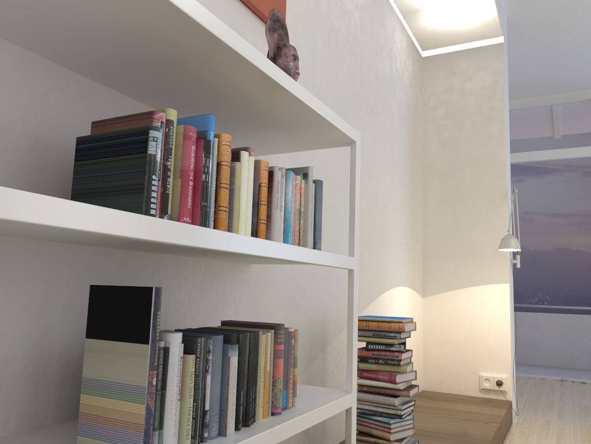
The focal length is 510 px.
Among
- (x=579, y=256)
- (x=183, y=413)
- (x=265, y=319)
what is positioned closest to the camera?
(x=183, y=413)

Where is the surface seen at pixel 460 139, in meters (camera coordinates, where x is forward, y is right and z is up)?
(4.53, 1.46, 0.73)

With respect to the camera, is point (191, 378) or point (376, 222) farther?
point (376, 222)

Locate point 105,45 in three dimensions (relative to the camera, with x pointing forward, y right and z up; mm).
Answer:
(1182, -438, 406)

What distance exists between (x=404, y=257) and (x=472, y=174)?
1.05 m

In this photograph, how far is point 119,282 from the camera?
1.44 metres

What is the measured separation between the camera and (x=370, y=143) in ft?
11.1

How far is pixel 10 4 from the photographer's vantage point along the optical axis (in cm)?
102

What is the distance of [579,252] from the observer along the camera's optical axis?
11.8m

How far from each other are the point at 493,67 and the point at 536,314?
170 inches

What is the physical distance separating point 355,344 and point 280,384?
1.48 feet

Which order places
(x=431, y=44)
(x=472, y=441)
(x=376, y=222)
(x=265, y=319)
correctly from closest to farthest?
(x=265, y=319) < (x=472, y=441) < (x=376, y=222) < (x=431, y=44)

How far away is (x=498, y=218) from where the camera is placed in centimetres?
430

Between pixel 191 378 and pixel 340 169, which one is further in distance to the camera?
pixel 340 169

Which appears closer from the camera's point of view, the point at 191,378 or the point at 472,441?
the point at 191,378

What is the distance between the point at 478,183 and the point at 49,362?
3.90m

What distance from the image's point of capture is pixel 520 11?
4704 mm

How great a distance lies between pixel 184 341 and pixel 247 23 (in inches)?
56.5

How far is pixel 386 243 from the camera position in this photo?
364 centimetres

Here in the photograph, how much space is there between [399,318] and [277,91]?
56.3 inches

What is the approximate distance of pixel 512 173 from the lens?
11682 millimetres

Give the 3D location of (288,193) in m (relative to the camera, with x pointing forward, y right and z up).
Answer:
(1.51, -0.02, 0.08)

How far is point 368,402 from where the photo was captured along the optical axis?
7.92 ft
